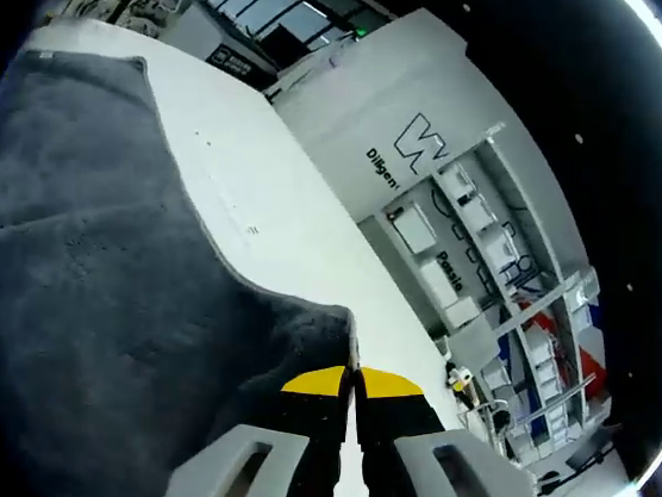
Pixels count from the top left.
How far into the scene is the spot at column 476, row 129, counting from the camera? Roughly 2094 mm
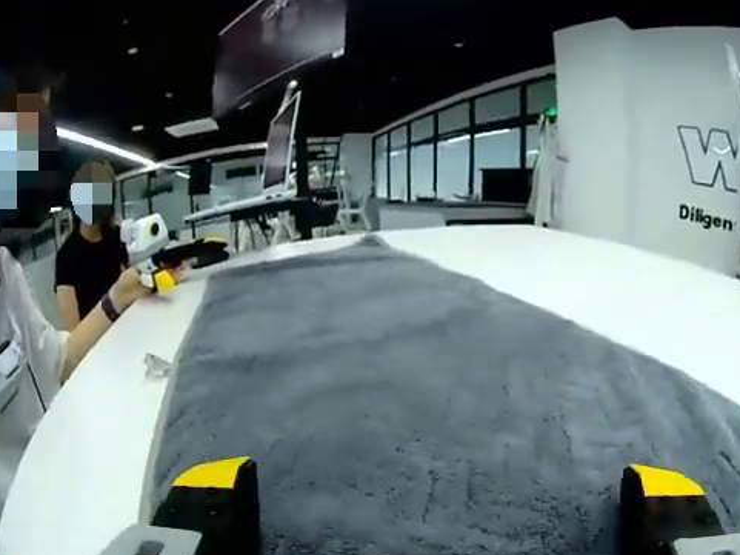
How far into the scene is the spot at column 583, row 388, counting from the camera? Roughly 152 mm
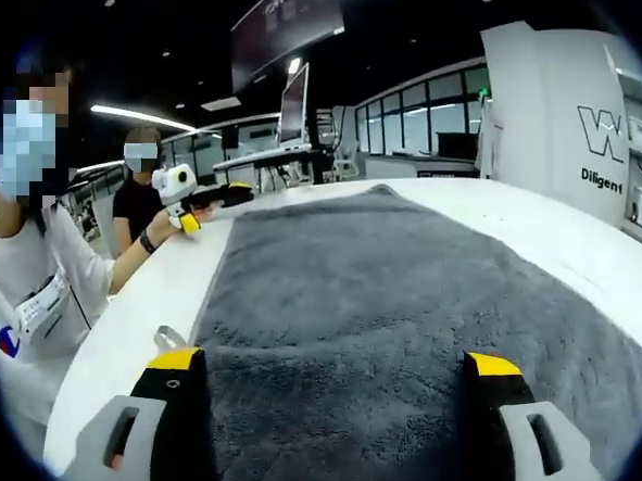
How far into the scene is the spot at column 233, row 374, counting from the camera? Roughly 109 mm
